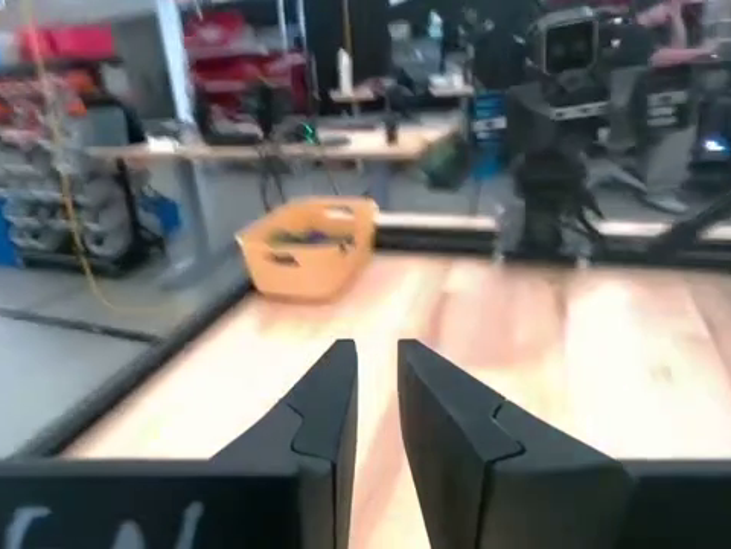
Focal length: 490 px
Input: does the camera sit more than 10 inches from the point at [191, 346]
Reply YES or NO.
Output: YES.
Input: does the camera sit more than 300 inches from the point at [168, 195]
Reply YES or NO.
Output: NO.
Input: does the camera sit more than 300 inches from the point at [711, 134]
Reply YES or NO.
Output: NO.
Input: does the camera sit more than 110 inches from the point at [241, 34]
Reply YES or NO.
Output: YES.
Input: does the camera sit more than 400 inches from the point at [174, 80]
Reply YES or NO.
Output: NO.
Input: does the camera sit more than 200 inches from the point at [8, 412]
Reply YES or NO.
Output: NO.
